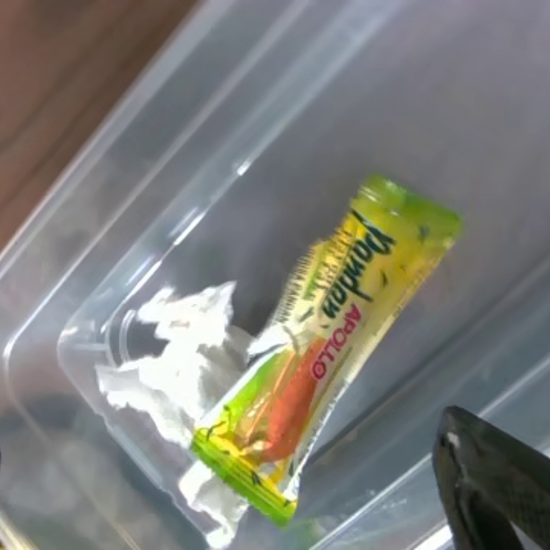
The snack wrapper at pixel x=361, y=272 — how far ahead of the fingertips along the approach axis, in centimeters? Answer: 9.9 centimeters
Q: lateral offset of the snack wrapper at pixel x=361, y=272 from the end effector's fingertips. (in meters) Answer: 0.058 meters to the right
